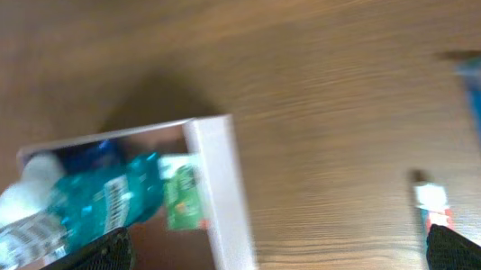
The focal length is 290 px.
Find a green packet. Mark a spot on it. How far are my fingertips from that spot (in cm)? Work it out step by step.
Where the fingertips would meet: at (272, 243), depth: about 9.5 cm
Green packet: at (186, 219), depth: about 33.4 cm
Forward = object depth - fingertip depth = 33.4 - 9.5 = 23.9 cm
Right of the fingertips: about -9.9 cm
Down from the fingertips: about 6.0 cm
Straight-line distance = sqrt(forward^2 + right^2 + down^2) = sqrt(23.9^2 + (-9.9)^2 + 6.0^2) = 26.6 cm
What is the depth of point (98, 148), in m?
0.347
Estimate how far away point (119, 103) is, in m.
0.365
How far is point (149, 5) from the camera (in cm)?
34.2
